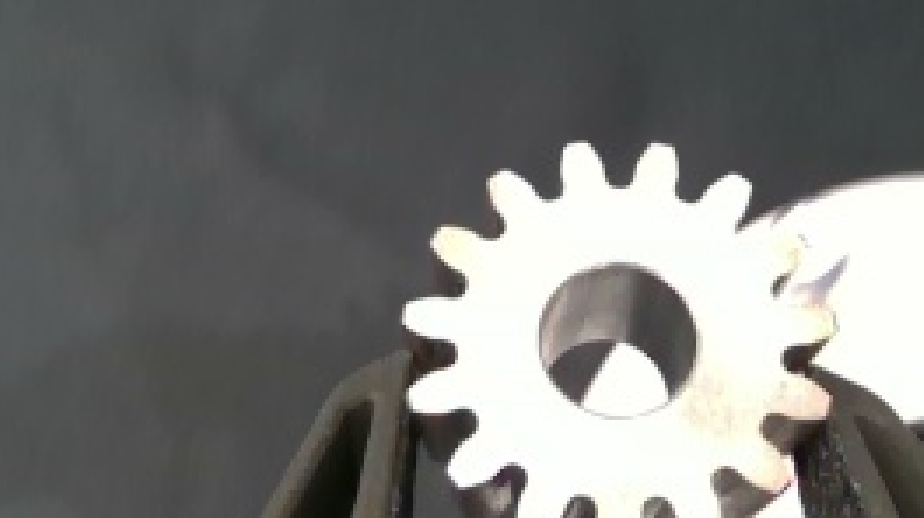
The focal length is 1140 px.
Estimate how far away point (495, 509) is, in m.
0.110
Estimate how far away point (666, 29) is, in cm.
22.2
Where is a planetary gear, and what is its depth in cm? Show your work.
Position in the image: (624, 271)
Edges: (441, 262), (795, 439)
Apparent span = sqrt((795 - 441)**2 + (439 - 262)**2) = 396 px
Physical span ~ 3.8 cm
Depth = focal length * physical span / apparent span = 1140 * 3.8 / 396 = 10.9 cm
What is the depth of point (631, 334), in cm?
12.1
